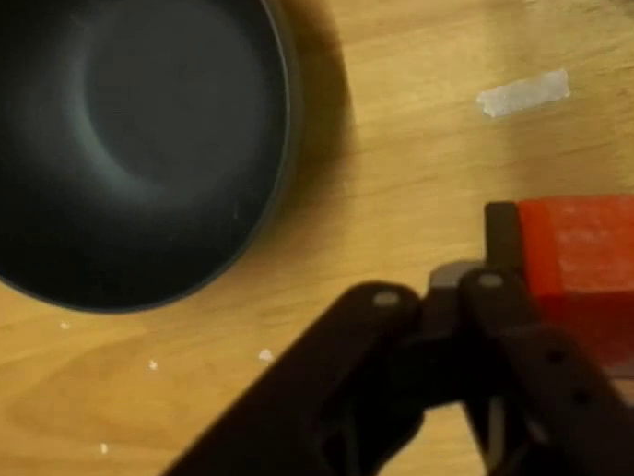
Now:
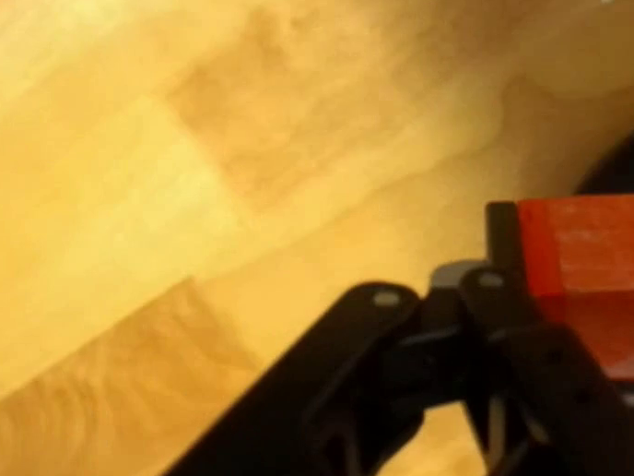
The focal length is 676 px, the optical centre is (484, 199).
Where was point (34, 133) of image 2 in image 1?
out of view
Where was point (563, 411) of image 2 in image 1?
on the gripper
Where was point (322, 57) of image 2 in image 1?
out of view
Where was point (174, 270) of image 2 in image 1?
out of view
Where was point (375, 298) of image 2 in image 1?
on the gripper
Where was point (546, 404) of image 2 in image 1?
on the gripper
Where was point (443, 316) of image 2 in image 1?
on the gripper
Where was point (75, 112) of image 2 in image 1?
out of view
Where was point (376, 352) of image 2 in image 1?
on the gripper
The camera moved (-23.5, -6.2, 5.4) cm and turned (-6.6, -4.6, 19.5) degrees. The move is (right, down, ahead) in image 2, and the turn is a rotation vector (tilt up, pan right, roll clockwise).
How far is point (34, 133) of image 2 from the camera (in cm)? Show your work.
In image 1: out of view, so can't triangulate
Depth by eye ≈ 29.7 cm
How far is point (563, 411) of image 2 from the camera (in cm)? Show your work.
In image 1: it moves with the camera, so can't triangulate
Depth by eye ≈ 8.5 cm
